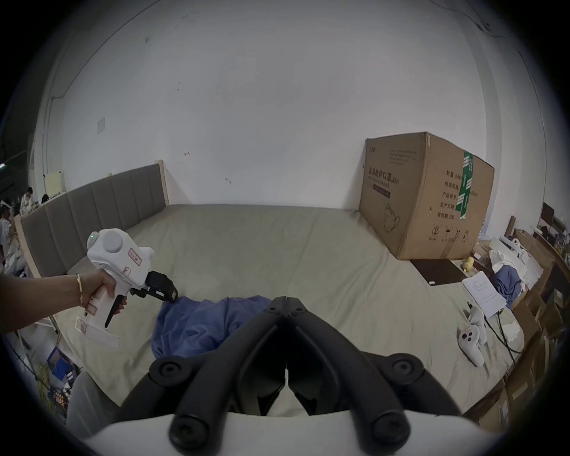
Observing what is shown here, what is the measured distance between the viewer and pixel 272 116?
36.25 inches

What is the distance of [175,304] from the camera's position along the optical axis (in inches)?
13.36

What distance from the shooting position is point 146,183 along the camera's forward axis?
929 mm

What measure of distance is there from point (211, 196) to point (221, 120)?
55.8cm

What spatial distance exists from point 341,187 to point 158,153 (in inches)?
57.32

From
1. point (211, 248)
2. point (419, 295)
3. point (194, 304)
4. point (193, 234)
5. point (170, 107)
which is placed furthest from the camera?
point (170, 107)

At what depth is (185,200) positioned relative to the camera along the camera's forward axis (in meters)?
1.21

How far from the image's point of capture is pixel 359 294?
1.378ft

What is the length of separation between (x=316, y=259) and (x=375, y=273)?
0.21 meters

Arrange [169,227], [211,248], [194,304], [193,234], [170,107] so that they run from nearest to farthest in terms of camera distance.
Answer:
[194,304]
[211,248]
[193,234]
[169,227]
[170,107]

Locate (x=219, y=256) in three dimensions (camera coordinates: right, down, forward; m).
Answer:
(-0.234, 0.100, 0.578)

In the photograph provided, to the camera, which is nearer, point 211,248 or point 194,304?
point 194,304

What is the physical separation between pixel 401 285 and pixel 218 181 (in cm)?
121.2

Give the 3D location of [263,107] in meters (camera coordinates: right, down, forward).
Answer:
(-0.137, -0.769, 0.898)

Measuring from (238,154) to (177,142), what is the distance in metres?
0.53

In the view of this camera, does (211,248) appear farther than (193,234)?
No

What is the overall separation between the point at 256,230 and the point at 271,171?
1.619 ft

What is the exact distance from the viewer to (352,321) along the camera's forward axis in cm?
34.2

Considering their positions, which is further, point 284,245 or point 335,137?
point 335,137

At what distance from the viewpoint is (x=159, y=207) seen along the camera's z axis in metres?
1.09

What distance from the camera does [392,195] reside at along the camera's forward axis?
0.64 metres

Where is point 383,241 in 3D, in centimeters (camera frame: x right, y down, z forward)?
(46.9, 6.2, 71.8)

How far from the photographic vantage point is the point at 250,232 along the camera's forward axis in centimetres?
75.8
